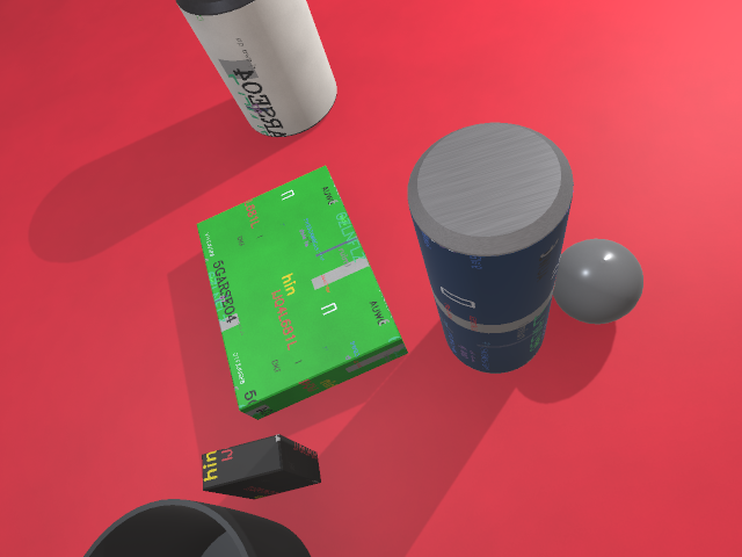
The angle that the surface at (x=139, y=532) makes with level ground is 88°.
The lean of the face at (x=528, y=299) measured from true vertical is 0°.
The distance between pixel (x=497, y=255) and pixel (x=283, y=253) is 17.4 cm.
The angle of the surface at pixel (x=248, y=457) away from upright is 90°.
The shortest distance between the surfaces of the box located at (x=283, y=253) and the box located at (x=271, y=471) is 2.5 cm.
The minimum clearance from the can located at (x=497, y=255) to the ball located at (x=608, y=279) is 0.6 cm.
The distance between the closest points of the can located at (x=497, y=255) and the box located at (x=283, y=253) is 2.2 cm.
